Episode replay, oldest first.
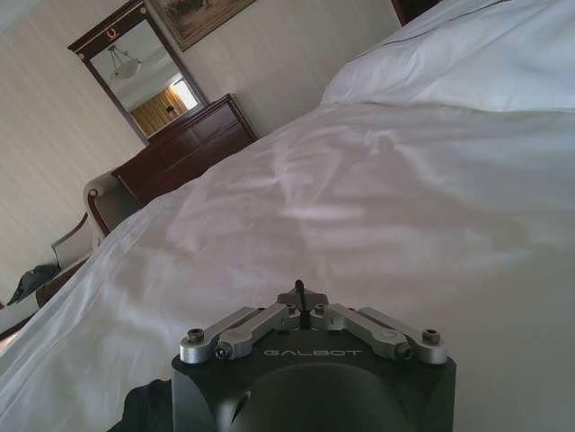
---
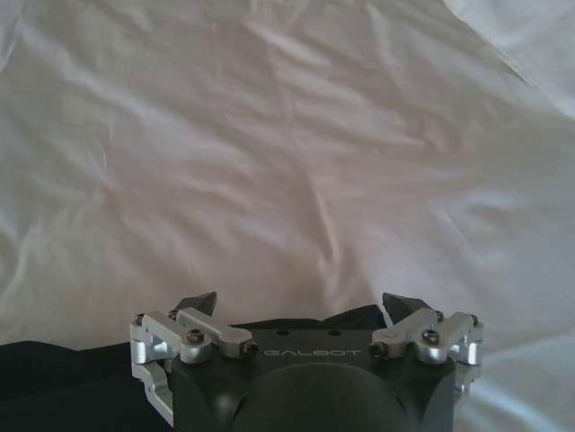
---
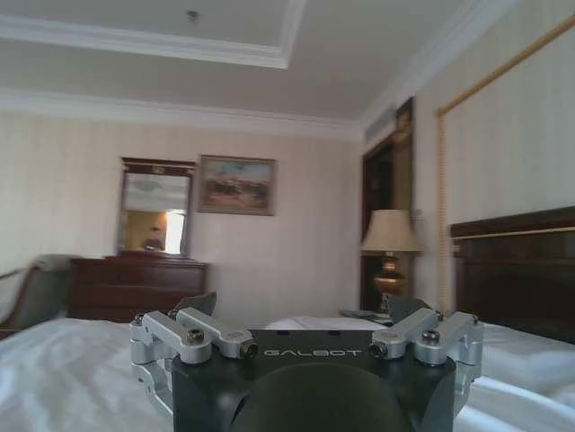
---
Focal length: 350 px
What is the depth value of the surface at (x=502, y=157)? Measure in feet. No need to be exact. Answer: 6 ft.
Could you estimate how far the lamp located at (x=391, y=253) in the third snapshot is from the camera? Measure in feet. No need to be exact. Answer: 8 ft.
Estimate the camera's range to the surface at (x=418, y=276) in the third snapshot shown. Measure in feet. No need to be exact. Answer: 8 ft.
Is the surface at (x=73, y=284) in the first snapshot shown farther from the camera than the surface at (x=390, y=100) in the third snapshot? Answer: Nope.
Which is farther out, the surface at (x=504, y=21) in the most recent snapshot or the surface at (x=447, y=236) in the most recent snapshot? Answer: The surface at (x=447, y=236) in the most recent snapshot.
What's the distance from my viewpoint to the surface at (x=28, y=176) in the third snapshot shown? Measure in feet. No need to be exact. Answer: 11 ft.
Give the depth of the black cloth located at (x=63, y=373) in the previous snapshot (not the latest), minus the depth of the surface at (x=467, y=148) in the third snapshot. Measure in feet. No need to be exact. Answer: -6 ft.
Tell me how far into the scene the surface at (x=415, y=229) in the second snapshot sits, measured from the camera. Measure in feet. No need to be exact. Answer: 1 ft.
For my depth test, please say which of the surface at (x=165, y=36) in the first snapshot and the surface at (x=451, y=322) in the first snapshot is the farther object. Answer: The surface at (x=165, y=36) in the first snapshot.
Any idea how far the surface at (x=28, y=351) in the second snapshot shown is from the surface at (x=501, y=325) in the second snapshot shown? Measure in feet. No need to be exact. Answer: 1 ft.
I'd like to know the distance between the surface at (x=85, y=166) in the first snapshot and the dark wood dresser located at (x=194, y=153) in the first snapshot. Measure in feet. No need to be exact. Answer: 4 ft.
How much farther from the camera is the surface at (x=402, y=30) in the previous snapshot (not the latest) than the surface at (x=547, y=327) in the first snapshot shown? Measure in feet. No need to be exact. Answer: 1 ft.
